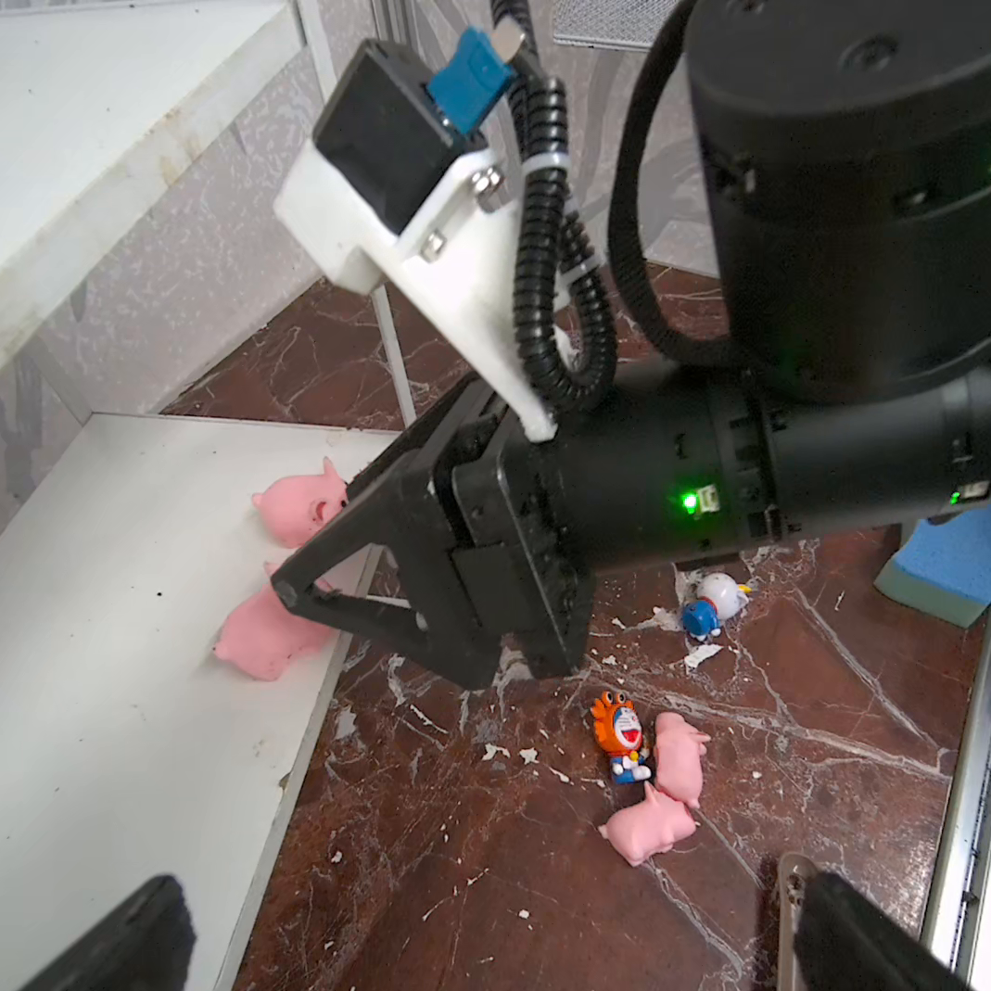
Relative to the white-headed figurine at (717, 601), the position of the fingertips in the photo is lower.
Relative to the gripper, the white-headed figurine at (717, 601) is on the right.
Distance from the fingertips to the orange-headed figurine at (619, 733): 0.290 m.
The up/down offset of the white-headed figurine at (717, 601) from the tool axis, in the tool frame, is 0.126 m down.
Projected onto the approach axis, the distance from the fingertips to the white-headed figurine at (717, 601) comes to 0.297 m.
